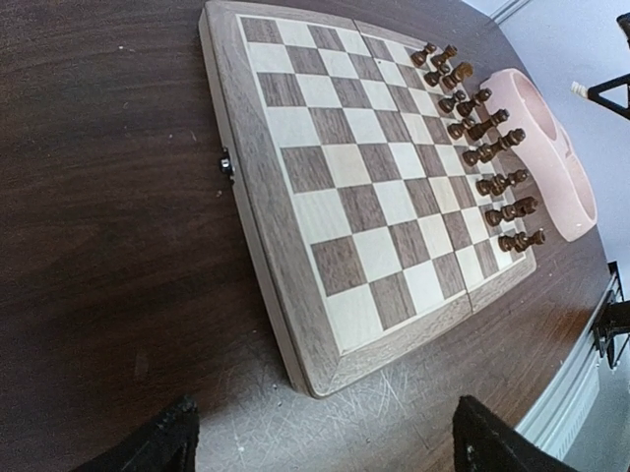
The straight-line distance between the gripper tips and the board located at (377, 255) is 12.6 centimeters.
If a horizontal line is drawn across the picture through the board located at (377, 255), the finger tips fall below it.
